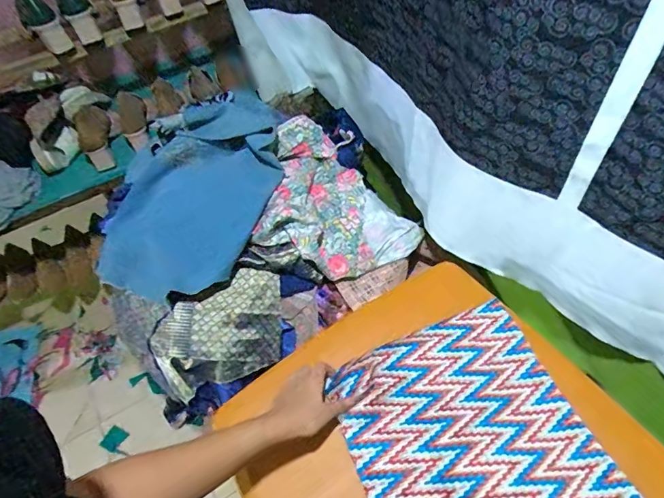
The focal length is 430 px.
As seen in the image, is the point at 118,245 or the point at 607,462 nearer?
the point at 607,462

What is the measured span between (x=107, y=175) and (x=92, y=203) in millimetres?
84

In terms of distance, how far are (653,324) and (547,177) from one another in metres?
0.296

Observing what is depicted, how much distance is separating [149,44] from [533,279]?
3.567 feet

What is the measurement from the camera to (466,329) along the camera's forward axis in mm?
655

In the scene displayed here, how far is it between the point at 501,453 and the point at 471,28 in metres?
0.571

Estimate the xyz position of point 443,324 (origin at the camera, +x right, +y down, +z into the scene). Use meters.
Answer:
(0.175, 0.118, 0.659)

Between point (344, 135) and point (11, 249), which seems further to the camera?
point (11, 249)

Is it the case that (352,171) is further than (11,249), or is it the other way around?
(11,249)

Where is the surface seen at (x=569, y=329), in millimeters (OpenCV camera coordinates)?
(525, 178, 918)

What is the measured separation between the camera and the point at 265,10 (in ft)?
3.723

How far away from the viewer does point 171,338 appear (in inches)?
32.78

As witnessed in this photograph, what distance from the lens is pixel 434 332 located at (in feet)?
2.119

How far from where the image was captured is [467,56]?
0.615 m

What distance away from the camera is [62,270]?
150.3 cm

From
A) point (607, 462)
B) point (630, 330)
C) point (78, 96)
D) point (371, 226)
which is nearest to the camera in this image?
point (607, 462)

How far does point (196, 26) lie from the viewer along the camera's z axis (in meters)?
1.158

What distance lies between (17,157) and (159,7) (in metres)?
0.549

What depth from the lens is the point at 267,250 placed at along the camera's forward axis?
85.4 centimetres

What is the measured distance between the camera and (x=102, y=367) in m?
1.513

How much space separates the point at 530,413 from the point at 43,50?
4.030ft

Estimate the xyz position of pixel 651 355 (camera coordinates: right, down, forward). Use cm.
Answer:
(52.4, 17.5, 67.7)

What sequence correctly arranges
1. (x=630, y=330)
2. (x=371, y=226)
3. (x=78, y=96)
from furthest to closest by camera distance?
(x=78, y=96), (x=371, y=226), (x=630, y=330)
